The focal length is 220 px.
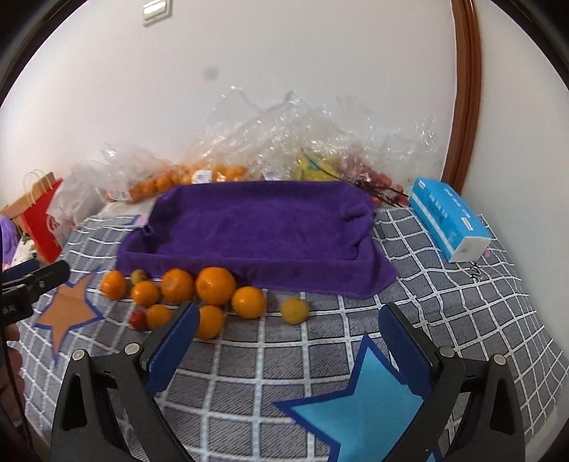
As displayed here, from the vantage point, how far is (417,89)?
0.373m

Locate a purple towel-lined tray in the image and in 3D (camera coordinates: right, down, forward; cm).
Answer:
(256, 227), at (-5.0, -2.2, 33.4)

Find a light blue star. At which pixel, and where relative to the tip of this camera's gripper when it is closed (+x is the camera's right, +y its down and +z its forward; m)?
(359, 401), offset (0.059, 0.099, 0.013)

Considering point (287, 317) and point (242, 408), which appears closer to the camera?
point (242, 408)

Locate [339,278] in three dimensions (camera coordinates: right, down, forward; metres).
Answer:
(0.055, 0.039, 0.231)

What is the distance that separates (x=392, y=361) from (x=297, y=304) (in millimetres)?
113

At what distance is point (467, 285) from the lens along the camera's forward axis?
22.0 centimetres

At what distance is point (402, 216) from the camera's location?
1.115ft

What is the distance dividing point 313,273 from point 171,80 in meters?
0.546

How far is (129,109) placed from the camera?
0.393 m

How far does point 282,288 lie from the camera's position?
0.243 m

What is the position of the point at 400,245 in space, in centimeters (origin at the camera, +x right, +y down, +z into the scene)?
(16.7, 0.5, 29.9)

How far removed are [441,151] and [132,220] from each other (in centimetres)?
78.5

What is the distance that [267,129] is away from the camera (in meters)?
0.420

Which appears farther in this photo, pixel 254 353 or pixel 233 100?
pixel 233 100

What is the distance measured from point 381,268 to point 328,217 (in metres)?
0.134

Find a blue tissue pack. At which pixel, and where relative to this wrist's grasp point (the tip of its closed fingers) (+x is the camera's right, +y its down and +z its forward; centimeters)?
(450, 220), offset (23.4, -6.7, 12.6)

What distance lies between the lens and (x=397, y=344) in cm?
8.6

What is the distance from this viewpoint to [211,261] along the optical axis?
0.236 m

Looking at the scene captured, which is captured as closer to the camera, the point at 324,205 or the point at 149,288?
the point at 149,288
